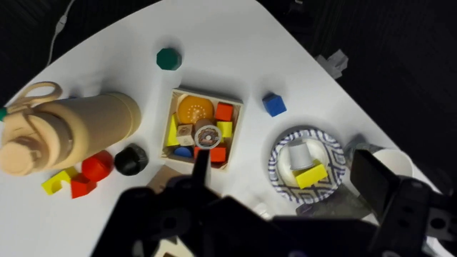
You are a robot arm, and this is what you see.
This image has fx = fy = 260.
For horizontal centring in the image, the patterned plate at [313, 193] has to move to the left.
The blue block at [273, 104], compared to the box at [180, 93], appears on the right side in the image.
Vertical direction in the photo, the patterned plate at [313, 193] to the blue block at [273, 104]: up.
For the patterned plate at [313, 193] versus the box at [180, 93] in the camera frame, the vertical direction is down.
